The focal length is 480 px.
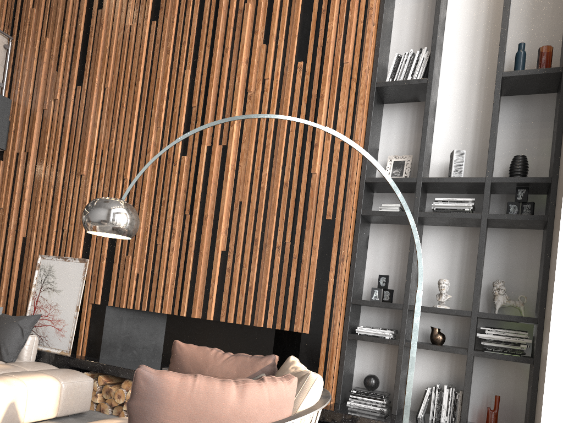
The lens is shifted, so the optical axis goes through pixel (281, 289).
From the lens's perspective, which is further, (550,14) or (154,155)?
(154,155)

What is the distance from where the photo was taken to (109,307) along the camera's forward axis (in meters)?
4.91

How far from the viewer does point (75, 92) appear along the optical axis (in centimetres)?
530

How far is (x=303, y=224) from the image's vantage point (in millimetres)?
4071

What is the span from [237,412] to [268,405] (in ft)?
0.52

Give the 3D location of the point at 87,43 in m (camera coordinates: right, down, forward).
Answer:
(-2.13, -2.71, 5.28)

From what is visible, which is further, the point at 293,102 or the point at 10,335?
the point at 10,335

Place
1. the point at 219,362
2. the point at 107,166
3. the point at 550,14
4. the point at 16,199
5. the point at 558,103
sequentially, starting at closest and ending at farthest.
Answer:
1. the point at 219,362
2. the point at 558,103
3. the point at 550,14
4. the point at 107,166
5. the point at 16,199

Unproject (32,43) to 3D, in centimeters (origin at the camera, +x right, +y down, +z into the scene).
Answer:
(-292, -289, 564)

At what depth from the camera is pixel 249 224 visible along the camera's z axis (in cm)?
425

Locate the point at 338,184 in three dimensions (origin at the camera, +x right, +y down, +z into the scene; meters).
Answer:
(0.47, -0.87, 3.98)

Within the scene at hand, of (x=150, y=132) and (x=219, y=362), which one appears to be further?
(x=150, y=132)

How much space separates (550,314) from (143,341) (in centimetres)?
373

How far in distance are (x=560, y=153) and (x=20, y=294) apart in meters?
5.38

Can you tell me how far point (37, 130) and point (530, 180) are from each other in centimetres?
510

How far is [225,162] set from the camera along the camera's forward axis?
4433 mm

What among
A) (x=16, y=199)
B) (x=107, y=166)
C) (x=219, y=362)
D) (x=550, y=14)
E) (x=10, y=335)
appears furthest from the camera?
(x=16, y=199)

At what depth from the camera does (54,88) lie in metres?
5.40

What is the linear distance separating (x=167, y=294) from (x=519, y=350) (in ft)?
9.95

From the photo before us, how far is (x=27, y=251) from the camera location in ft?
17.7

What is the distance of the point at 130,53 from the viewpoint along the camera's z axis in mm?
4980

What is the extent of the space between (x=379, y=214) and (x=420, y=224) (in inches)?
13.8

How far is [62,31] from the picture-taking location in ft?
17.9
